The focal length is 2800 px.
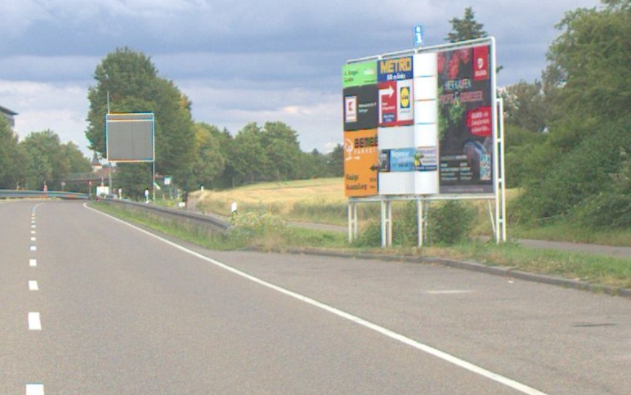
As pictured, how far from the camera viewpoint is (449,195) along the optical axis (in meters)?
54.7

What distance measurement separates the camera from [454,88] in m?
54.3

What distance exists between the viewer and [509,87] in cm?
5190

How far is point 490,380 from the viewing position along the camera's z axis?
21.1m

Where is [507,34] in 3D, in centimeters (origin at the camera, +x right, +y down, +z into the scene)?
(352, -296, 5162)

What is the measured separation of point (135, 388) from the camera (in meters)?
20.1

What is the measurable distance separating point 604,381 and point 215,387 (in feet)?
9.61

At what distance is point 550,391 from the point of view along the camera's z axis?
20066mm

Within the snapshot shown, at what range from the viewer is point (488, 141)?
173 feet

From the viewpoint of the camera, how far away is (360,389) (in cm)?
2018

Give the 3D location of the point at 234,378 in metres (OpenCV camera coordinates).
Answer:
(-0.61, 1.37, 21.38)

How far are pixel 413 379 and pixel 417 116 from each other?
116 feet

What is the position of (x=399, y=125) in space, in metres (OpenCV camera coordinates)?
(1.69, -1.45, 57.24)

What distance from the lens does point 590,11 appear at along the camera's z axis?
247ft
